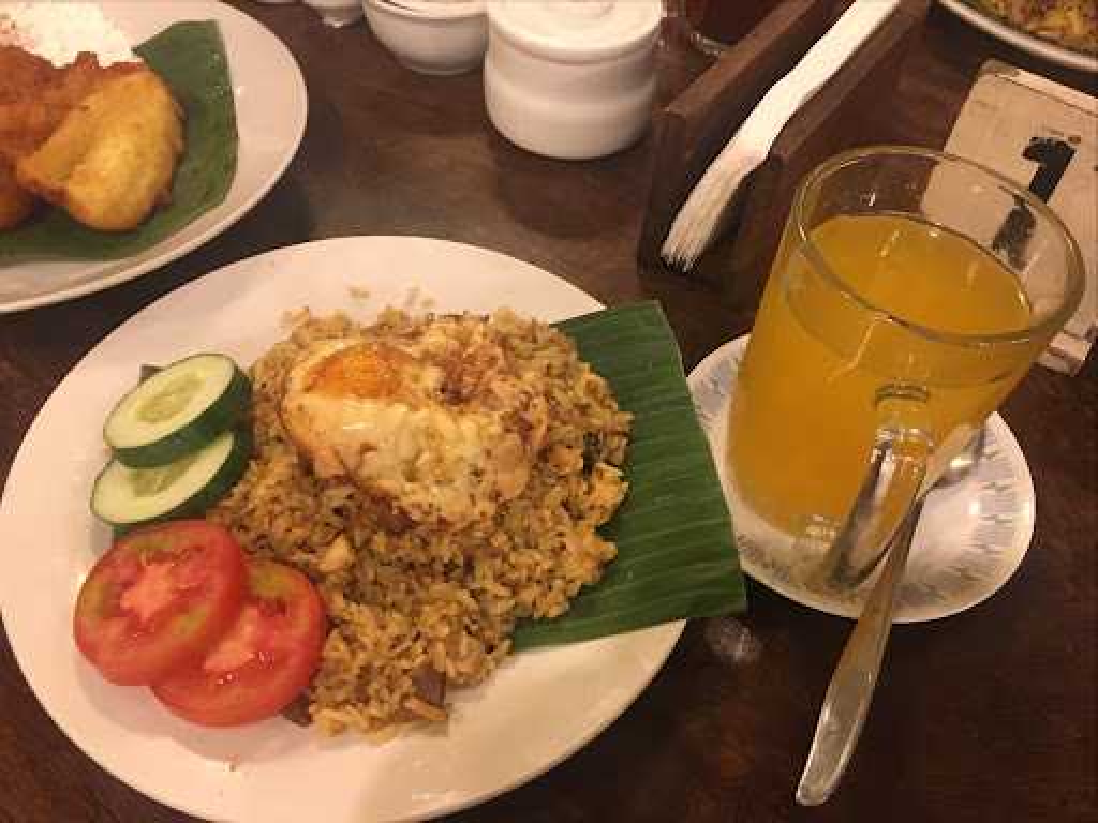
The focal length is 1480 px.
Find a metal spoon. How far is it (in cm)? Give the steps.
Pixel: (867, 652)
Opposite edges: (803, 802), (983, 429)
Size in pixels = √((983 - 803)² + (802 - 429)²) = 414 px
Actual size ≈ 14.3 cm
Distance from the camera = focal length · actual size / size in pixels = 1480 · 14.3 / 414 = 51.1 cm
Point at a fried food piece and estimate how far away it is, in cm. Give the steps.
Pixel: (110, 153)
Opposite edges: (56, 204), (172, 97)
Size in pixels = √((172 - 56)² + (204 - 97)²) = 158 px
Actual size ≈ 7.3 cm
Distance from the camera = focal length · actual size / size in pixels = 1480 · 7.3 / 158 = 68.4 cm
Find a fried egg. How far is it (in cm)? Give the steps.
Pixel: (417, 421)
Opposite edges: (286, 388), (539, 449)
Size in pixels = √((539 - 286)² + (449 - 388)²) = 260 px
Actual size ≈ 9.6 cm
Distance from the camera = focal length · actual size / size in pixels = 1480 · 9.6 / 260 = 54.6 cm
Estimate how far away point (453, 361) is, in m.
0.57
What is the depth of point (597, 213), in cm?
73.0
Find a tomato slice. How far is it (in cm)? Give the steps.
Pixel: (159, 601)
Opposite edges: (88, 659), (232, 539)
Size in pixels = √((232 - 88)² + (659 - 539)²) = 187 px
Actual size ≈ 6.5 cm
Distance from the camera = focal length · actual size / size in pixels = 1480 · 6.5 / 187 = 51.4 cm
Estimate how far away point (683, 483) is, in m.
0.57
